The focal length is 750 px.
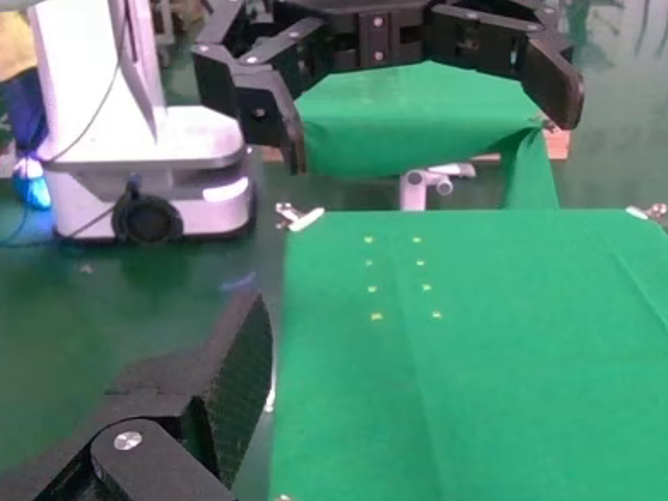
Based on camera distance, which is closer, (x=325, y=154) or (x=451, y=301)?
(x=451, y=301)

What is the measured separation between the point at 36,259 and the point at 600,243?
1536mm

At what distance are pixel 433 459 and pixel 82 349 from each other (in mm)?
1205

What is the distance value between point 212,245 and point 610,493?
1530 millimetres

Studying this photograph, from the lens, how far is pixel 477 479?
66.8 centimetres

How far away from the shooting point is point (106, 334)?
176.0cm

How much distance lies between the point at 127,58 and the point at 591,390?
4.614 ft

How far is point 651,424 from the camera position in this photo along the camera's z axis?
27.79 inches

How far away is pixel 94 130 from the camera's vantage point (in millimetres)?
1871

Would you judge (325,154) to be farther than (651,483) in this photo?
Yes

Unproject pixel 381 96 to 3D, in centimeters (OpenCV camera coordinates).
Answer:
(9.7, -30.0, 146.8)

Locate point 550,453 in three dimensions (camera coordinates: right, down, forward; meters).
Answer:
(0.207, 0.195, 0.687)

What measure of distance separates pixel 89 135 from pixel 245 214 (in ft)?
1.346

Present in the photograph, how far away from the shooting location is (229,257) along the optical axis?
1.984m

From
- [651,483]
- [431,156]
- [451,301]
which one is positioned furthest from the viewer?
[431,156]

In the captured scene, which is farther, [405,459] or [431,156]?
[431,156]

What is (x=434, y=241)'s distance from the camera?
103.3 centimetres

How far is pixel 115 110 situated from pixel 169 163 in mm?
168

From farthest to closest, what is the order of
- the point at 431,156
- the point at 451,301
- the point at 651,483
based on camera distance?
the point at 431,156, the point at 451,301, the point at 651,483

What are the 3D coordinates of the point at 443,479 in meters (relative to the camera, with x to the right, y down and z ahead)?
(0.101, 0.210, 0.672)

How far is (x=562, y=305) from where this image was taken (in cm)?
89.1

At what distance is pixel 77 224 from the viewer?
1.952 meters

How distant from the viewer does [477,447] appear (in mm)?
703
